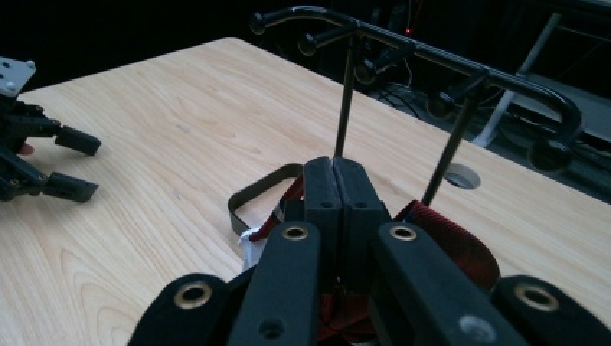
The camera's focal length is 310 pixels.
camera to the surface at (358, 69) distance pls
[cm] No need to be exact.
~17 cm.
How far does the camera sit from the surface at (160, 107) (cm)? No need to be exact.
~46 cm.
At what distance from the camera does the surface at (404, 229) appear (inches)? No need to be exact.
~3 in.
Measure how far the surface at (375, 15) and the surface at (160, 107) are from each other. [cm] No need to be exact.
~143 cm.
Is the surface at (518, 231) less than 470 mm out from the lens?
Yes.
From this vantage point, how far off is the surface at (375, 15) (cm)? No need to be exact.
~157 cm.
